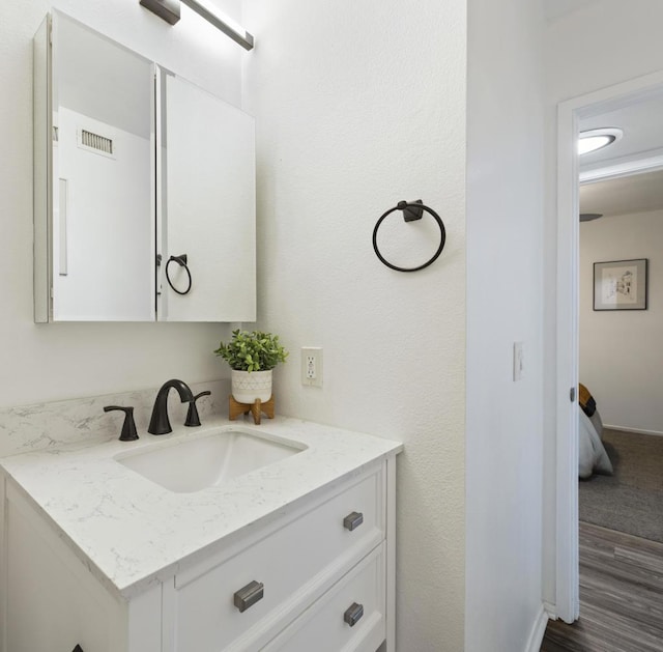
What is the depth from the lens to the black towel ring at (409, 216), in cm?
103.7
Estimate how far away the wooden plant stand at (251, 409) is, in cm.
135.1
